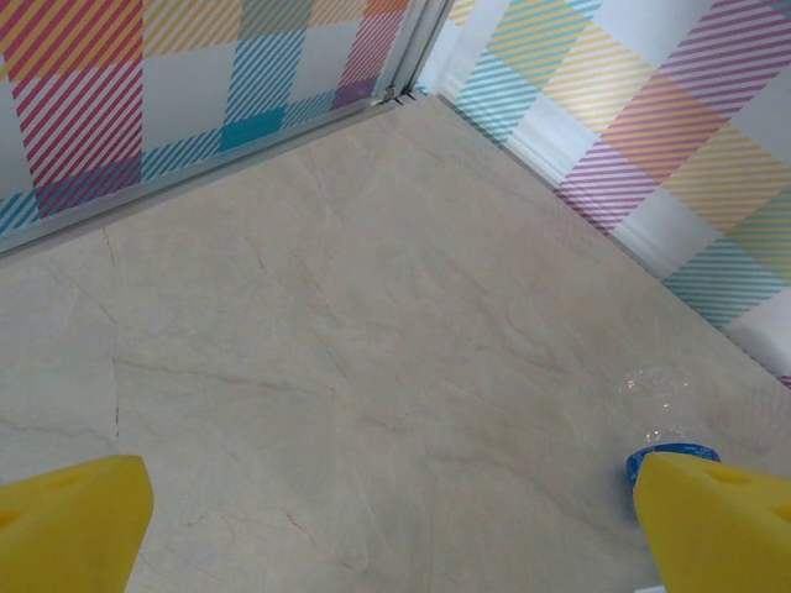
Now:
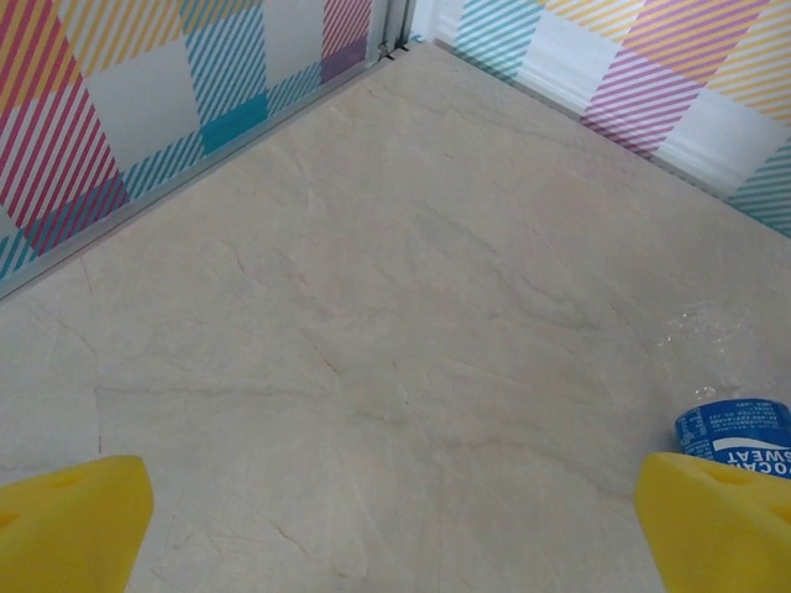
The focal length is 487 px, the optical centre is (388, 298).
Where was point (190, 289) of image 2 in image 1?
[212, 278]
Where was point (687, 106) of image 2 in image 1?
[643, 198]
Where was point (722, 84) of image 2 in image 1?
[673, 186]
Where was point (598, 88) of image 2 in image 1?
[574, 168]
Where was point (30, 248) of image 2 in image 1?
[36, 209]
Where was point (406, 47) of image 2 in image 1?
[412, 95]
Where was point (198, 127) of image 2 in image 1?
[220, 126]
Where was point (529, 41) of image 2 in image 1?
[522, 115]
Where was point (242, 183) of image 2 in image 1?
[265, 187]
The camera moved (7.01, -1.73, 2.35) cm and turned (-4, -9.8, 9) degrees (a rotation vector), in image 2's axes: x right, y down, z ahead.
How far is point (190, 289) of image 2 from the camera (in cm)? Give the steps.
Same point in image 1: (212, 278)
Lens distortion: small
Corrected for the turn = (212, 278) rotated by (4, 9.8, -9) degrees = (297, 266)
Parallax in x = 297 - 190 = 107 px
Pixels from centre = 297 - 388 = -91 px
Depth = (focal length * move right - pixels from centre * move ahead) / parallax = (487 * 7.01 - (-91) * 2.35) / 107 = (3413.87 - (-213.85)) / 107 = 3627.72 / 107 = 33.9 cm
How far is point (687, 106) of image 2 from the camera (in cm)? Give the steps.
Same point in image 1: (643, 198)
Lens distortion: small
Corrected for the turn = (643, 198) rotated by (4, 9.8, -9) degrees = (742, 97)
Parallax in x = 742 - 687 = 55 px
Pixels from centre = 742 - 388 = 354 px
Depth = (focal length * move right - pixels from centre * move ahead) / parallax = (487 * 7.01 - 354 * 2.35) / 55 = (3413.87 - 831.9) / 55 = 2581.97 / 55 = 46.9 cm
